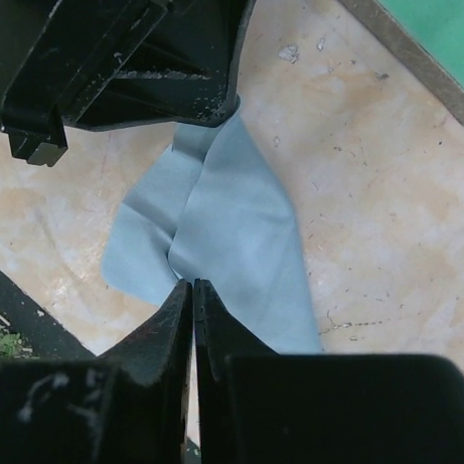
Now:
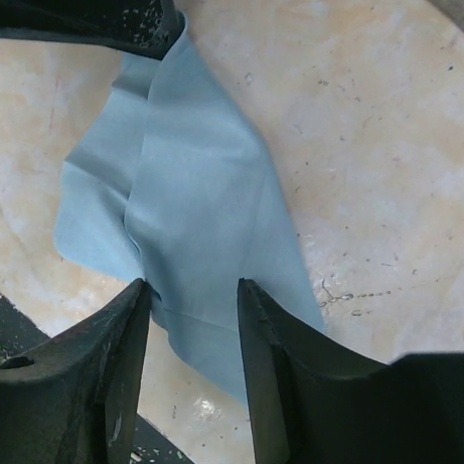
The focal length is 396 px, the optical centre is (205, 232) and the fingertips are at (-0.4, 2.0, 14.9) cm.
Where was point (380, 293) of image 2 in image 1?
[373, 323]
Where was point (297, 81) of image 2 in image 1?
[316, 146]
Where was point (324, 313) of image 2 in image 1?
[327, 338]
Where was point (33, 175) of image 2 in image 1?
[85, 213]
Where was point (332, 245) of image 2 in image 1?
[337, 282]
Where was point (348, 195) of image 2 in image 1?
[352, 242]
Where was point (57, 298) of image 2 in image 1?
[101, 320]
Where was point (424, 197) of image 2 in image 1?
[413, 246]
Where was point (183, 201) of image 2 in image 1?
[219, 246]
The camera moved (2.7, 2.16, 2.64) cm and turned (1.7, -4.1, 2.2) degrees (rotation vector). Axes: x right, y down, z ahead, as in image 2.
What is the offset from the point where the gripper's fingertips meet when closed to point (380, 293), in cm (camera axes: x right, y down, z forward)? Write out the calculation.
Match in image 1: (373, 323)
Lens distortion: small
With the camera's turn undone = (373, 323) rotated by (-1.7, 4.1, -2.2) degrees = (413, 331)
Disparity in y = 331 - 293 = 38 px
Pixels from centre = 331 - 232 = 99 px
Depth = (focal length * move down - pixels from centre * move ahead) / disparity = (396 * 2.16 - 99 * 2.64) / 38 = (855.36 - 261.36) / 38 = 594 / 38 = 15.6 cm
Right of the camera = (x - centre x) * depth / focal length = (380 - 205) * 15.6 / 396 = 6.9 cm
Down from the camera = (y - centre y) * depth / focal length = (293 - 232) * 15.6 / 396 = 2.4 cm
From the fingertips = (right, down, depth) - fingertips = (6.9, 2.4, 15.6) - (-0.4, 2.0, 14.9) = (7.3, 0.4, 0.7) cm
If I closed now, would that point be between the fingertips? no
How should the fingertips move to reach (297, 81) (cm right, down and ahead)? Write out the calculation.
Match in image 1: (316, 146)
Lens distortion: small
With the camera's turn undone = (316, 146) rotated by (-1.7, 4.1, -2.2) degrees = (343, 152)
Disparity in y = 152 - 81 = 71 px
Pixels from centre = 152 - 232 = -80 px
Depth = (focal length * move down - pixels from centre * move ahead) / disparity = (396 * 2.16 - (-80) * 2.64) / 71 = (855.36 - (-211.2)) / 71 = 1066.56 / 71 = 15.0 cm
Right of the camera = (x - centre x) * depth / focal length = (297 - 205) * 15.0 / 396 = 3.5 cm
Down from the camera = (y - centre y) * depth / focal length = (81 - 232) * 15.0 / 396 = -5.7 cm
From the fingertips = (right, down, depth) - fingertips = (3.5, -5.7, 15.0) - (-0.4, 2.0, 14.9) = (3.9, -7.7, 0.1) cm
If I closed now, would that point be between the fingertips? no
